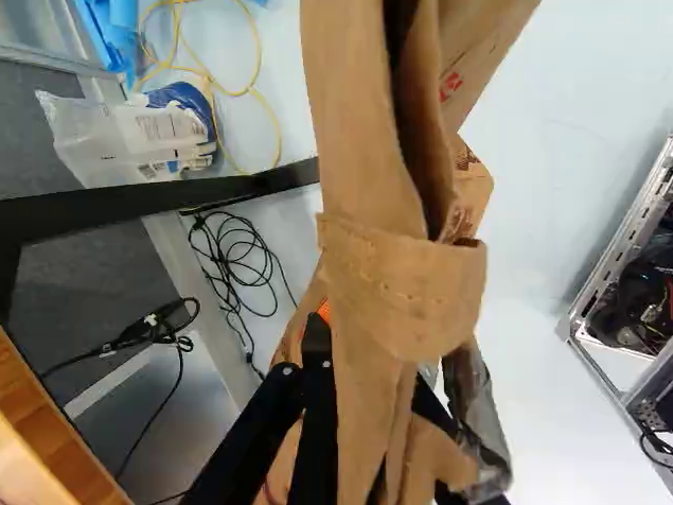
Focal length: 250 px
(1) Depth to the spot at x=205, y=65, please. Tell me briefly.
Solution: Estimated at 30.0 inches.
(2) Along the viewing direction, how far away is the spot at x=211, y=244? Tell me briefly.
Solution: Depth: 38.1 inches.
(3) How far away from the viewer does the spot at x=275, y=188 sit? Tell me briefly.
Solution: Roughly 30.1 inches.
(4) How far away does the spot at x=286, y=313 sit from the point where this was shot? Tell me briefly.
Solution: 37.9 inches.
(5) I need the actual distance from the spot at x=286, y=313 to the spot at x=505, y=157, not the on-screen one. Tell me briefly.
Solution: Somewhere around 32.8 inches.
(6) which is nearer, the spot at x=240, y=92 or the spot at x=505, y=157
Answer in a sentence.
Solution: The spot at x=505, y=157 is in front.
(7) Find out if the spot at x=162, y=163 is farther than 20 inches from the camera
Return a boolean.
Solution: True
